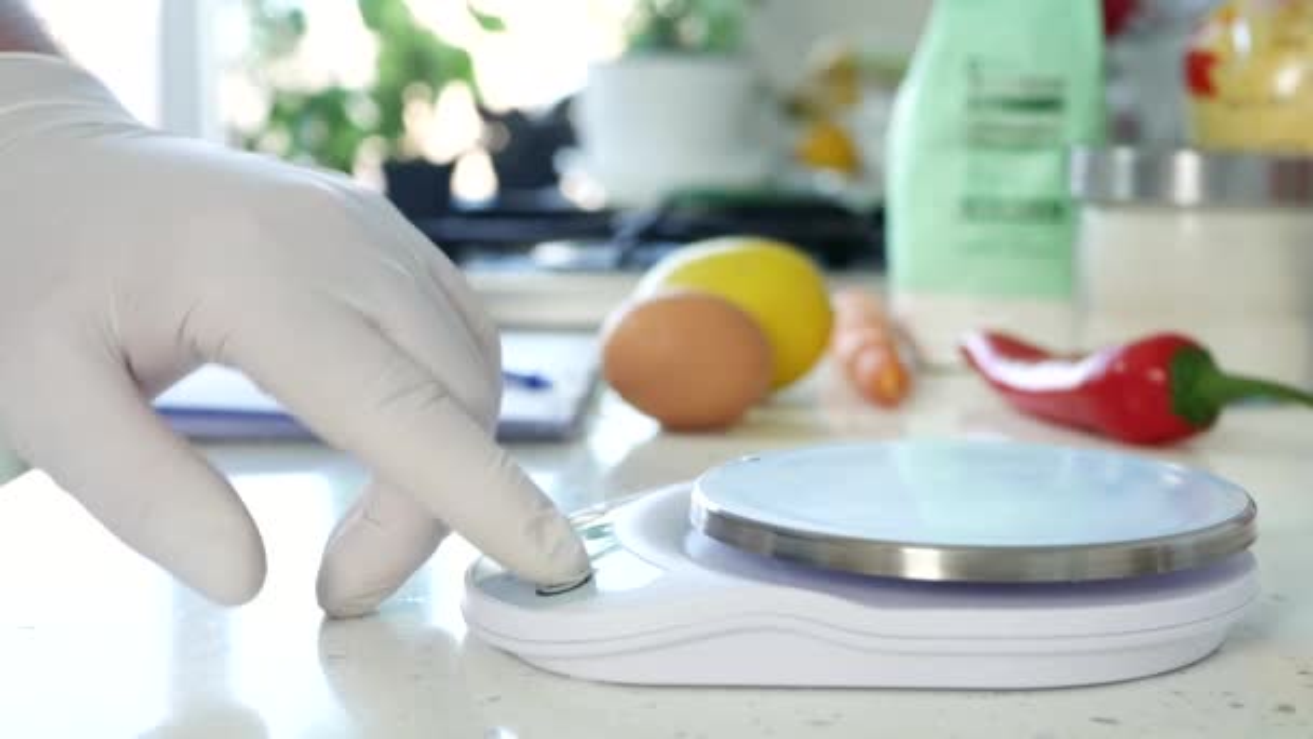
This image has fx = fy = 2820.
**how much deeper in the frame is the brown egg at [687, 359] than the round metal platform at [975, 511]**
around 29 cm

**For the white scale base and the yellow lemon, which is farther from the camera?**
the yellow lemon

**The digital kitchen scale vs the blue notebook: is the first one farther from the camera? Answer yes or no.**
no

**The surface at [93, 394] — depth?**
around 67 cm

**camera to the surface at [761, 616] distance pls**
around 65 cm

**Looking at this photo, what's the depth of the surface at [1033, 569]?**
around 64 cm

